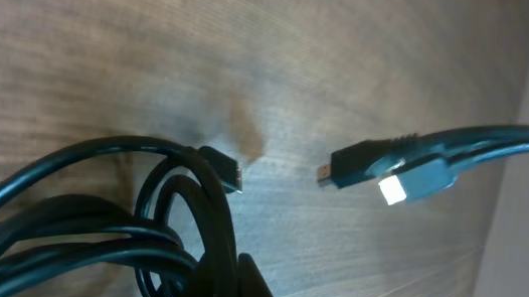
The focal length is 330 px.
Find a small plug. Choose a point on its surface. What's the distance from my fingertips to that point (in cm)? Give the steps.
Where the fingertips would meet: at (226, 269), depth ≈ 9.5 cm
Small plug: at (229, 170), depth ≈ 14.8 cm
Ahead = object depth - fingertip depth = 14.8 - 9.5 = 5.3 cm
Right of the fingertips ≈ 0.1 cm
Down from the fingertips ≈ -2.6 cm
Total distance = sqrt(ahead^2 + right^2 + down^2) = sqrt(5.3^2 + 0.1^2 + (-2.6)^2) = 5.9 cm
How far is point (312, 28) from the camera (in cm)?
19.4
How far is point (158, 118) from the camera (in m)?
0.140
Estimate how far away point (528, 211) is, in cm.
60.9
